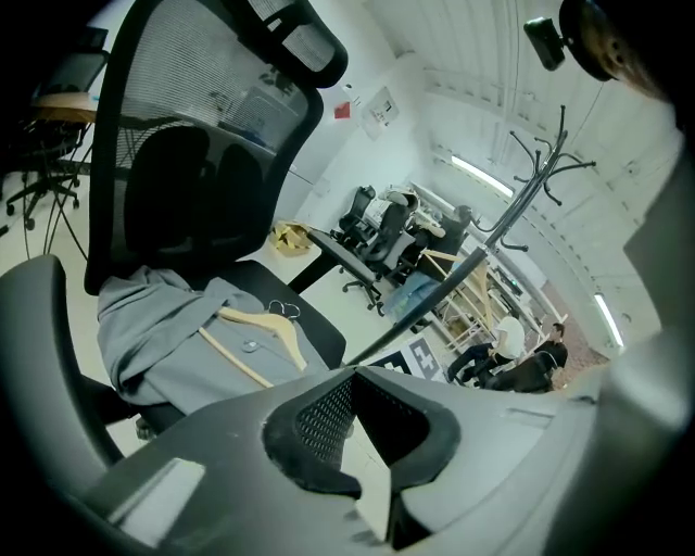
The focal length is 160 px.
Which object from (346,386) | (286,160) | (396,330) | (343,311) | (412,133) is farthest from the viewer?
(412,133)

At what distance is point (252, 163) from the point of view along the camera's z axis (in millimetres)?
299

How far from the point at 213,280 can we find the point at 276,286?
0.188 m

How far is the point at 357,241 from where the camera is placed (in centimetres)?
259.7

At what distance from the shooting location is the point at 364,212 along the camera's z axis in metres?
2.650

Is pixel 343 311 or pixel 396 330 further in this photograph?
pixel 343 311

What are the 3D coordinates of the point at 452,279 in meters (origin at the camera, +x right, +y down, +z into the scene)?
(0.369, 0.000, 0.537)

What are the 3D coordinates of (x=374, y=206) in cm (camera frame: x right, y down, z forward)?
(43.1, -130.5, 278.2)

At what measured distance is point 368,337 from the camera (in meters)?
1.422

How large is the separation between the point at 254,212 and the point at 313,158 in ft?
3.998

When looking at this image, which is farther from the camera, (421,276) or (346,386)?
(421,276)

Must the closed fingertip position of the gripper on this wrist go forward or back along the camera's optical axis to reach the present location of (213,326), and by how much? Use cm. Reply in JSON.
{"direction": "forward", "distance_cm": 13.5}

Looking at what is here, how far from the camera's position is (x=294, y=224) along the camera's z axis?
1651 millimetres

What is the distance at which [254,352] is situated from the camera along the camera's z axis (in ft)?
0.867

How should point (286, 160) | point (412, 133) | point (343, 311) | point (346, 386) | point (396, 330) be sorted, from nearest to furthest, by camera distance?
point (346, 386) < point (286, 160) < point (396, 330) < point (343, 311) < point (412, 133)

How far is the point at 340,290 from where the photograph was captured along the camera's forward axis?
1.683 metres

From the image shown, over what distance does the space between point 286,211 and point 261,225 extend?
1.225m

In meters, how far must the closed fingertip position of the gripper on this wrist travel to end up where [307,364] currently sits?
0.270

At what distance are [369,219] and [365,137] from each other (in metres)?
1.331

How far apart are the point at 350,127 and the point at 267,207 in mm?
1412

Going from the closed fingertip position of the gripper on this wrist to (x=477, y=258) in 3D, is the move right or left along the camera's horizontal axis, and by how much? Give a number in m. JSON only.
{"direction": "right", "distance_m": 0.435}

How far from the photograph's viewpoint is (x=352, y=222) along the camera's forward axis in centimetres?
231.3

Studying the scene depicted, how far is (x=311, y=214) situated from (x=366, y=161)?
41.86 inches

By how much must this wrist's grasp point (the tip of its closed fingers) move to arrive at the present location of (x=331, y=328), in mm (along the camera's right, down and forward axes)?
(-65, 100, 387)

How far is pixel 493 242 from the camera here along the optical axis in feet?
1.484

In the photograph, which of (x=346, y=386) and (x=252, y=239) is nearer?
(x=346, y=386)

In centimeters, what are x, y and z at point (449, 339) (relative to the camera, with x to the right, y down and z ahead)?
(172.3, 104.5, 251.5)
